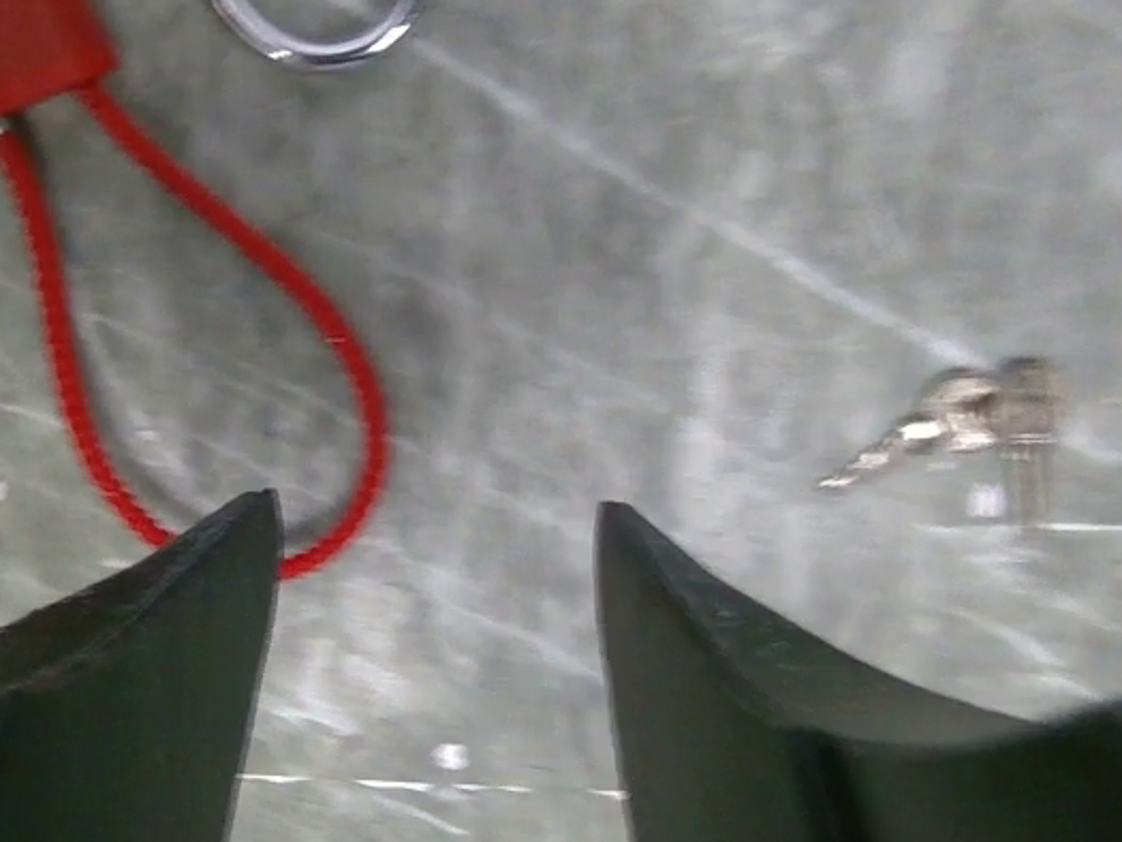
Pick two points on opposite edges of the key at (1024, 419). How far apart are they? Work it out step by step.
Real size: about 4.2 cm
Opposite edges: (1024, 357), (1024, 526)
Size in pixels = 526 - 357 = 169 px
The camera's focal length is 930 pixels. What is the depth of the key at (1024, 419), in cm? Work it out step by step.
Depth = focal length * real size / size in pixels = 930 * 4.2 / 169 = 23.1 cm
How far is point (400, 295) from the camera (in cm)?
19.6
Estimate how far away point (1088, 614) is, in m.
0.23
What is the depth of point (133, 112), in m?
0.18
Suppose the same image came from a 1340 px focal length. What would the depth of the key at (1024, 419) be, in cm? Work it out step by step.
Depth = focal length * real size / size in pixels = 1340 * 4.2 / 169 = 33.3 cm
